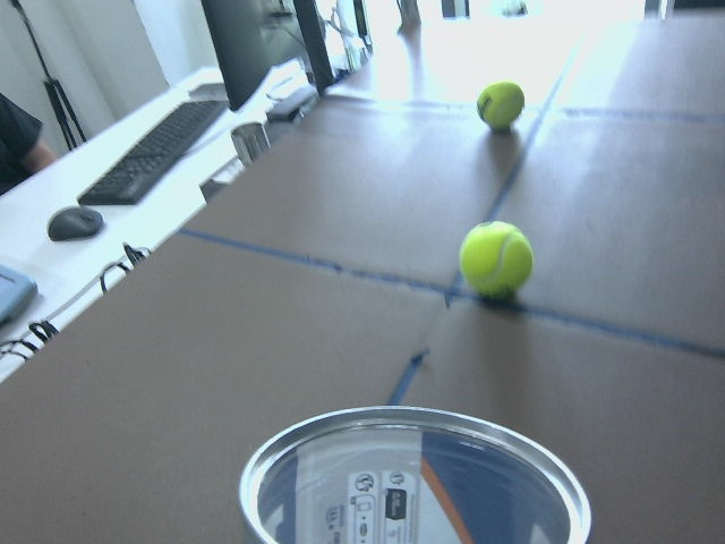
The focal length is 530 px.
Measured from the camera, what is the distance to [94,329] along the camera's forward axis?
591 mm

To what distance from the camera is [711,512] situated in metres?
0.336

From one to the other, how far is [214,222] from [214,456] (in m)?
0.374

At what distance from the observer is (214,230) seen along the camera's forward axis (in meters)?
0.710

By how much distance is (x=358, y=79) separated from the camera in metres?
1.029

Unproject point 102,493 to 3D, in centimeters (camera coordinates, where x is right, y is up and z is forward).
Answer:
(-21.2, -17.8, 42.7)

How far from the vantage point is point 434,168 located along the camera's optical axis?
733mm

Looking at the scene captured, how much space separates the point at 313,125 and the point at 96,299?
0.465 meters

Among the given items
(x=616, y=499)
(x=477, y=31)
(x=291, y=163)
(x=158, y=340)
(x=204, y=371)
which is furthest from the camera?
(x=477, y=31)

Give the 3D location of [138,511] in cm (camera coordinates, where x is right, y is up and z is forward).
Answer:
(-17.5, -18.4, 40.9)

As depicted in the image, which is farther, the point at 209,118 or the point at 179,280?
the point at 209,118

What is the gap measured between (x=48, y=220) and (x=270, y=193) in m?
0.581

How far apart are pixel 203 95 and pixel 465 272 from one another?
1139mm

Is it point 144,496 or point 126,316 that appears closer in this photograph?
point 144,496

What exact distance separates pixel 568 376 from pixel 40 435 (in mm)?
474

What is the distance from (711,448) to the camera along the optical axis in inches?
14.44

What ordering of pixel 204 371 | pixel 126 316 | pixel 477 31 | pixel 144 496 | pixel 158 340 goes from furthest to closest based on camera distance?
pixel 477 31 → pixel 126 316 → pixel 158 340 → pixel 204 371 → pixel 144 496

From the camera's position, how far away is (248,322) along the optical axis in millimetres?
556

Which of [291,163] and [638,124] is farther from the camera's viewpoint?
[291,163]

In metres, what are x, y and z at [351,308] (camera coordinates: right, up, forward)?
(-0.012, -0.035, 0.545)

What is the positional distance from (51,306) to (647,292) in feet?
2.694

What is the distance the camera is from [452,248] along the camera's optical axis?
591mm

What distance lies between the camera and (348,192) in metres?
0.725
